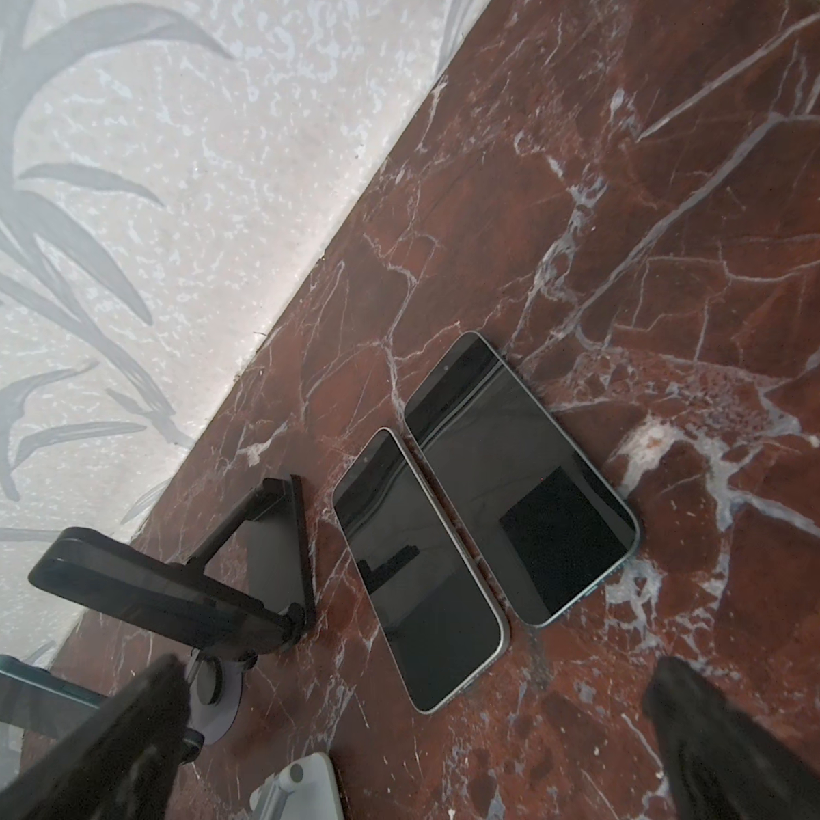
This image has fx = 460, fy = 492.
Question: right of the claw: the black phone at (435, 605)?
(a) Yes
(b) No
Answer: a

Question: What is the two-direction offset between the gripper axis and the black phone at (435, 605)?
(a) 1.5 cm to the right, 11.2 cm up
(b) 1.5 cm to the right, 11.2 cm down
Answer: b

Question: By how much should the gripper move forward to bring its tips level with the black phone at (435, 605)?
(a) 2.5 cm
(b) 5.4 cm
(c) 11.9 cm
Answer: c

